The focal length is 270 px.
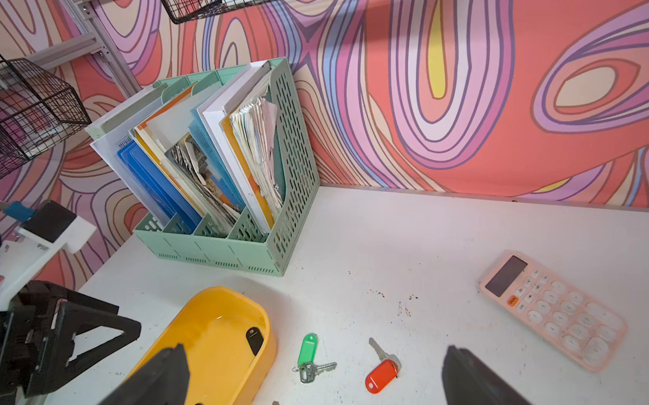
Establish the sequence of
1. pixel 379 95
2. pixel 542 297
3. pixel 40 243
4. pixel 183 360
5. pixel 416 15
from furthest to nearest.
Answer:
pixel 379 95 → pixel 416 15 → pixel 542 297 → pixel 40 243 → pixel 183 360

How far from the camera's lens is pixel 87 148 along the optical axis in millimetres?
649

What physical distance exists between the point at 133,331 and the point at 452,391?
0.332m

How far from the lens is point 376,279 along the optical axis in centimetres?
45.8

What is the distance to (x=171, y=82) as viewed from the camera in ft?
1.933

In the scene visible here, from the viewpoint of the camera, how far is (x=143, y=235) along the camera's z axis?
1.818ft

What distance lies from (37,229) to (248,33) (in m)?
0.463

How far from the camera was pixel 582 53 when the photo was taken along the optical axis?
377 millimetres

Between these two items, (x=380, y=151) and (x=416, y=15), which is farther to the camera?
(x=380, y=151)

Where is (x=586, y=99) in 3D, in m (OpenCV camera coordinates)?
(0.381, -0.139, 0.405)

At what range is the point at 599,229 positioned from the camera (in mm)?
437

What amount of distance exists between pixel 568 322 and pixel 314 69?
21.41 inches

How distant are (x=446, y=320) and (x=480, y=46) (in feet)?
1.253

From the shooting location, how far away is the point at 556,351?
1.102 ft

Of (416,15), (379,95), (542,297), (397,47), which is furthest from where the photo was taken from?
(379,95)

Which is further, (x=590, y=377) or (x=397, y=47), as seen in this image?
(x=397, y=47)

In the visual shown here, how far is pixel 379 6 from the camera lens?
43.6 cm

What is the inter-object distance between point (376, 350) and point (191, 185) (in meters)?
0.396

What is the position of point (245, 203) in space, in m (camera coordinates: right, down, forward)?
(-0.152, 0.002, 0.512)

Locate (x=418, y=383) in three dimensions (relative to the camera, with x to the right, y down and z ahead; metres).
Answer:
(0.120, 0.217, 0.342)

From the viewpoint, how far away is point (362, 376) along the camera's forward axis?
360 mm

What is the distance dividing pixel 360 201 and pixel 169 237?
15.68 inches
